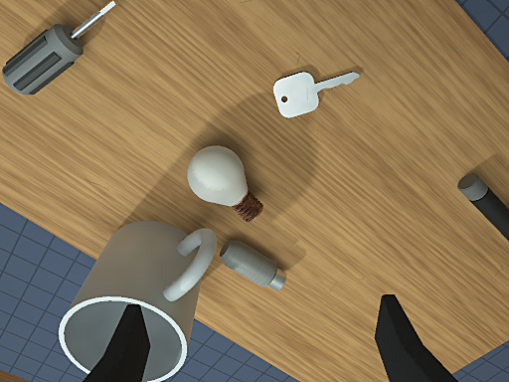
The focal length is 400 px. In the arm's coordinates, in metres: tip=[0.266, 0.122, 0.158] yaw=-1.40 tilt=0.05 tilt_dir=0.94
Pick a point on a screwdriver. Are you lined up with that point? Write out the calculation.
Screwdriver: pixel (49, 55)
Where the gripper would land: (262, 150)
Gap right in the image ≈ -0.116 m
Gap up in the image ≈ 0.069 m
Image right, in the arm's axes = (cos(yaw), sin(yaw)) = (cos(-1.40), sin(-1.40)) = (0.170, -0.985)
Image up, in the arm's axes = (-sin(yaw), cos(yaw)) = (0.985, 0.170)
Move = gap right · image right + gap up · image up = -0.116 · (0.170, -0.985) + 0.069 · (0.985, 0.170) = (0.048, 0.126) m
Target = tip + move = (0.266, 0.122) + (0.048, 0.126) = (0.314, 0.248) m
Distance to move = √(0.048² + 0.126²) = 0.135 m
Lined up (within 0.02 m)? 0.135 ≥ 0.02, so no
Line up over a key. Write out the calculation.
Key: pixel (304, 92)
Where the gripper would land: (262, 150)
Gap right in the image ≈ 0.027 m
Gap up in the image ≈ 0.039 m
Image right, in the arm's axes = (cos(yaw), sin(yaw)) = (cos(-1.40), sin(-1.40)) = (0.170, -0.985)
Image up, in the arm's axes = (-sin(yaw), cos(yaw)) = (0.985, 0.170)
Move = gap right · image right + gap up · image up = 0.027 · (0.170, -0.985) + 0.039 · (0.985, 0.170) = (0.043, -0.020) m
Target = tip + move = (0.266, 0.122) + (0.043, -0.020) = (0.309, 0.102) m
Distance to move = √(0.043² + (-0.020)²) = 0.047 m
Lined up before the move (within 0.02 m)? 0.047 ≥ 0.02, so no
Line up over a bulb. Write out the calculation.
Bulb: pixel (223, 181)
Where the gripper would land: (262, 150)
Gap right in the image ≈ -0.023 m
Gap up in the image ≈ -0.005 m
Image right, in the arm's axes = (cos(yaw), sin(yaw)) = (cos(-1.40), sin(-1.40)) = (0.170, -0.985)
Image up, in the arm's axes = (-sin(yaw), cos(yaw)) = (0.985, 0.170)
Move = gap right · image right + gap up · image up = -0.023 · (0.170, -0.985) + (-0.005) · (0.985, 0.170) = (-0.009, 0.022) m
Target = tip + move = (0.266, 0.122) + (-0.009, 0.022) = (0.257, 0.144) m
Distance to move = √((-0.009)² + 0.022²) = 0.024 m
Lined up before the move (within 0.02 m)? 0.024 ≥ 0.02, so no
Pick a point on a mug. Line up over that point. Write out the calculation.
Mug: pixel (144, 282)
Where the gripper would land: (262, 150)
Gap right in the image ≈ -0.072 m
Gap up in the image ≈ -0.057 m
Image right, in the arm's axes = (cos(yaw), sin(yaw)) = (cos(-1.40), sin(-1.40)) = (0.170, -0.985)
Image up, in the arm's axes = (-sin(yaw), cos(yaw)) = (0.985, 0.170)
Move = gap right · image right + gap up · image up = -0.072 · (0.170, -0.985) + (-0.057) · (0.985, 0.170) = (-0.068, 0.061) m
Target = tip + move = (0.266, 0.122) + (-0.068, 0.061) = (0.198, 0.183) m
Distance to move = √((-0.068)² + 0.061²) = 0.091 m
Lined up before the move (within 0.02 m)? 0.091 ≥ 0.02, so no
